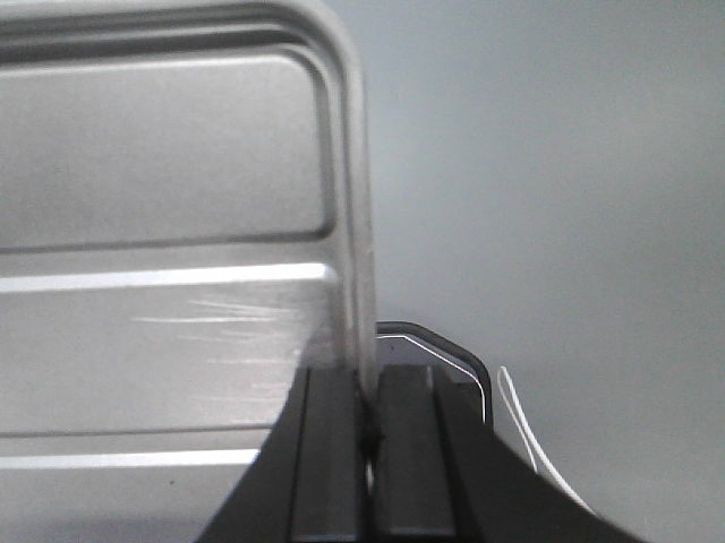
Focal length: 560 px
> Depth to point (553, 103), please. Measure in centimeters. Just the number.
98.8
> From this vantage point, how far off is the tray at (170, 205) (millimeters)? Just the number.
123
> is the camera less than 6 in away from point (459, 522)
Yes.
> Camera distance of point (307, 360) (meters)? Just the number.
0.137
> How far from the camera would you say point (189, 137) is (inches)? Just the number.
4.7
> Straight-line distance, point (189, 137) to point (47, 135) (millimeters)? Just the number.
32
